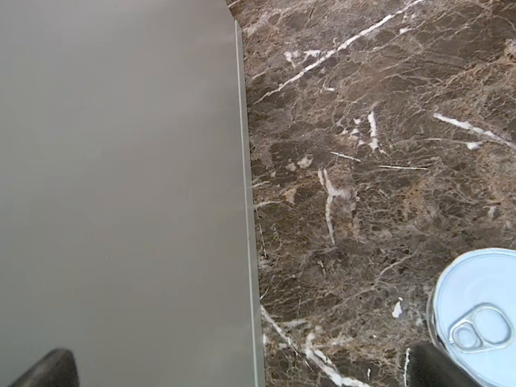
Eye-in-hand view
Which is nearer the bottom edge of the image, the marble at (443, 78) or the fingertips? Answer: the fingertips
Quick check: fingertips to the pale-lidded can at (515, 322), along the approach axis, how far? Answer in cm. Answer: 7.4
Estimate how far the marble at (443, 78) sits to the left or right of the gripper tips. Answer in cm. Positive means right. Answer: +19.6
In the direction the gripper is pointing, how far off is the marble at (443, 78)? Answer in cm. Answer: 26.7
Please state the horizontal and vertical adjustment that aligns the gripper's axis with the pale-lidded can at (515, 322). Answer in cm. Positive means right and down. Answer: +15.6, +7.2
